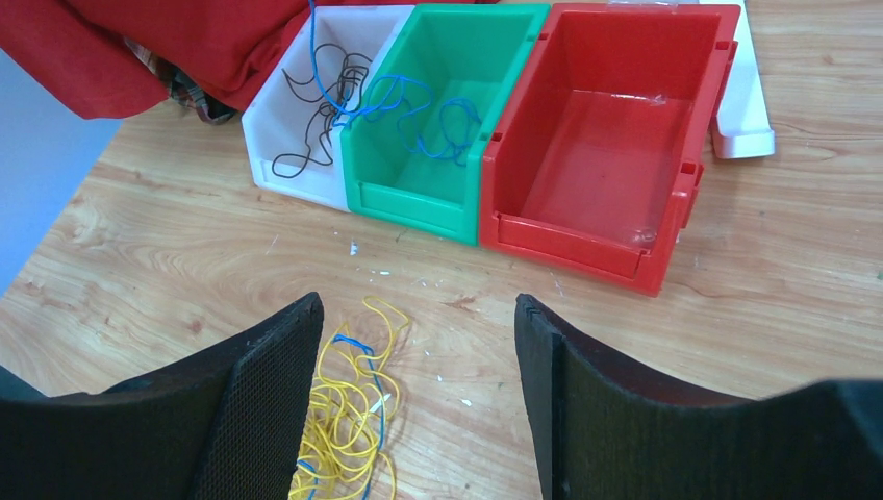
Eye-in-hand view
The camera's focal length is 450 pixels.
Query: The white bin at (362, 28) or the red cloth at (222, 39) — which is the hand nearer to?
Result: white bin
